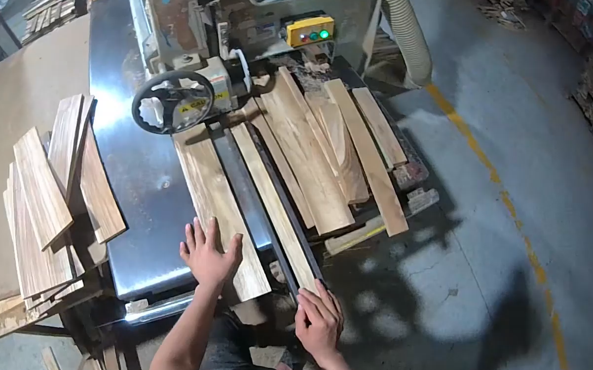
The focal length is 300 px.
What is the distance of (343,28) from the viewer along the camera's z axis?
0.950 metres

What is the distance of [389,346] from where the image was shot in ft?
4.579

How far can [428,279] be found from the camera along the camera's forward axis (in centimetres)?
153.9

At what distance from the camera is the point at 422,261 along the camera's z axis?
1.566m

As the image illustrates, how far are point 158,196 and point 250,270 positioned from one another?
31.2 cm

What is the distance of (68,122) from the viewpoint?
2.527ft

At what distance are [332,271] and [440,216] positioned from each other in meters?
0.762

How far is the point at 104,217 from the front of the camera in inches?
26.33

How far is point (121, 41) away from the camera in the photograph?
1022 millimetres

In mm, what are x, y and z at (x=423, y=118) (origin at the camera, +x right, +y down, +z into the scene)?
(969, -480, 2099)

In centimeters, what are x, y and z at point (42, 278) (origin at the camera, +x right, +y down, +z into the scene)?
(-61.8, 24.2, 53.0)

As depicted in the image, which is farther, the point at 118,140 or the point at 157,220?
the point at 118,140

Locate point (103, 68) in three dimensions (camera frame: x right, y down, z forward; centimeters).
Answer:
(-72.4, -46.6, 93.7)

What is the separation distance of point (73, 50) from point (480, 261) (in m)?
2.492

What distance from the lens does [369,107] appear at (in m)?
0.878

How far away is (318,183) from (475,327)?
1.535 m

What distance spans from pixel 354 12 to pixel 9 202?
1318mm

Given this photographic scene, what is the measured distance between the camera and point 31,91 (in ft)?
2.959

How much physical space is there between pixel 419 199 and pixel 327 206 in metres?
0.319
